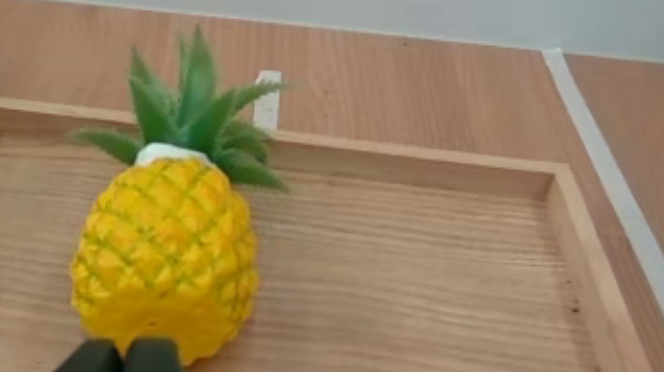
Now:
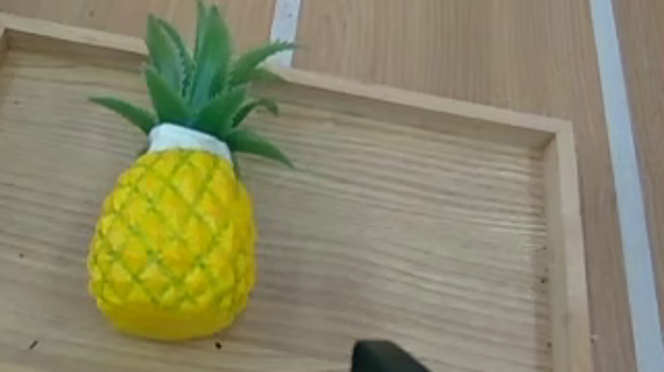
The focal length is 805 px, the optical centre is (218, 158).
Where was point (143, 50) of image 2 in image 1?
[126, 120]
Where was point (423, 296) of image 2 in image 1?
[446, 329]
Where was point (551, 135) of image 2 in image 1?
[550, 177]
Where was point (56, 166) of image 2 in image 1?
[35, 226]
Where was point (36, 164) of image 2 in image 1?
[12, 225]
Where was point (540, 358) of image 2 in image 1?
out of view
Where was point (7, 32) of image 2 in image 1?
out of view
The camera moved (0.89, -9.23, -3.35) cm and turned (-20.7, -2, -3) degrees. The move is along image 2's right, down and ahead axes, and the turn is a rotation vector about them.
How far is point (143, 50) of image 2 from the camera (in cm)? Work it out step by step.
In image 1: (126, 120)
Lens distortion: small
Corrected for the turn = (126, 120) rotated by (20.7, 2, 3) degrees = (158, -194)
Parallax in y = -194 - 50 = -244 px
Pixels from centre = -194 - 158 = -352 px
Depth = (focal length × move down - pixels from centre × move ahead) / parallax = (805 × (-9.23) - (-352) × (-3.35)) / (-244) = (-7430.15 - 1179.2) / (-244) = -8609.35 / (-244) = 35.3 cm
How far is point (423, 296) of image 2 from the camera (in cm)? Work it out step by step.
In image 1: (446, 329)
Lens distortion: small
Corrected for the turn = (446, 329) rotated by (20.7, 2, 3) degrees = (472, 48)
Parallax in y = 48 - 296 = -248 px
Pixels from centre = 48 - 158 = -110 px
Depth = (focal length × move down - pixels from centre × move ahead) / parallax = (805 × (-9.23) - (-110) × (-3.35)) / (-248) = (-7430.15 - 368.5) / (-248) = -7798.65 / (-248) = 31.4 cm
